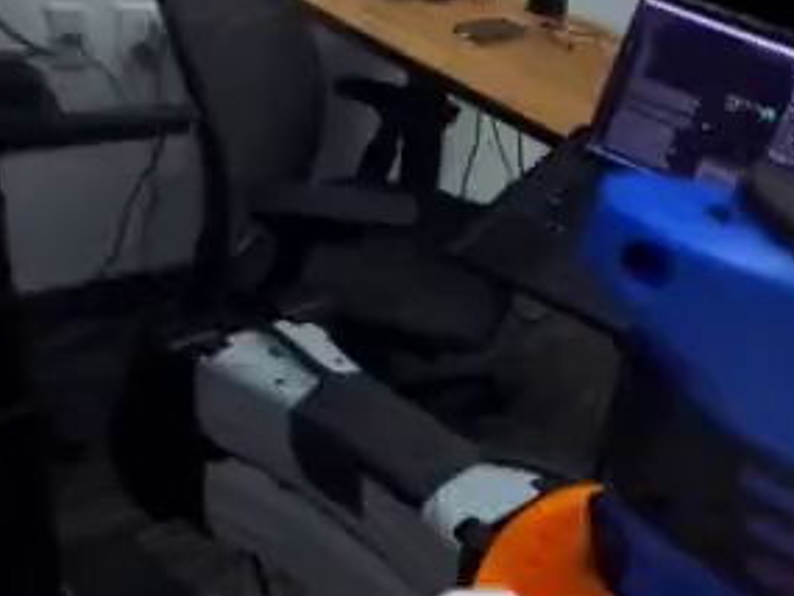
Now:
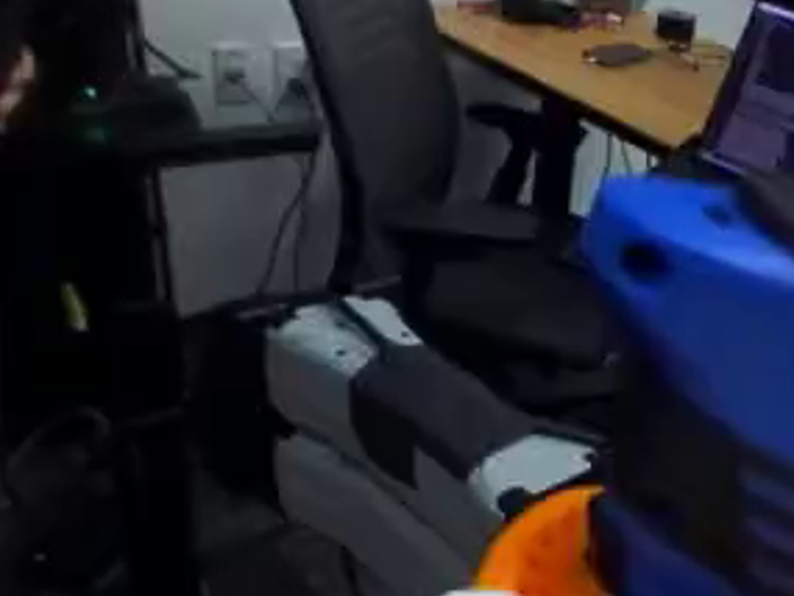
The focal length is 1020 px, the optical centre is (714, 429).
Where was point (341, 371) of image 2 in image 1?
[280, 401]
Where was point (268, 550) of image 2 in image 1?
[130, 543]
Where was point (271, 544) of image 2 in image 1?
[130, 537]
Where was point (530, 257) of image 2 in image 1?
[410, 241]
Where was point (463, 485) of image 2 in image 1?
[417, 514]
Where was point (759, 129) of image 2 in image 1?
[647, 123]
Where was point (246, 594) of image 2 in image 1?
[108, 591]
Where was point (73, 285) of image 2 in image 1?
out of view
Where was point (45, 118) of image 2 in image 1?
out of view
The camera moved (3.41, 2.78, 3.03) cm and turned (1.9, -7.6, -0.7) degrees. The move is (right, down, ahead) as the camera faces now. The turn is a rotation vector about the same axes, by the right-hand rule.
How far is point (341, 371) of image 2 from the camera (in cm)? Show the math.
In image 1: (280, 401)
Lens distortion: small
With the camera's turn undone = (280, 401) rotated by (-1.9, 7.6, 0.7) degrees = (432, 431)
Shift in x = 432 - 341 = 91 px
Pixels from centre = 432 - 714 = -282 px
Depth = (focal length * move right - pixels from centre * move ahead) / shift = (1020 * 3.41 - (-282) * 3.03) / 91 = (3478.2 - (-854.46)) / 91 = 4332.66 / 91 = 47.6 cm
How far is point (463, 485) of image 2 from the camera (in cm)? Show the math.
In image 1: (417, 514)
Lens distortion: small
With the camera's turn undone = (417, 514) rotated by (-1.9, 7.6, 0.7) degrees = (557, 543)
Shift in x = 557 - 463 = 94 px
Pixels from centre = 557 - 714 = -157 px
Depth = (focal length * move right - pixels from centre * move ahead) / shift = (1020 * 3.41 - (-157) * 3.03) / 94 = (3478.2 - (-475.71)) / 94 = 3953.91 / 94 = 42.1 cm
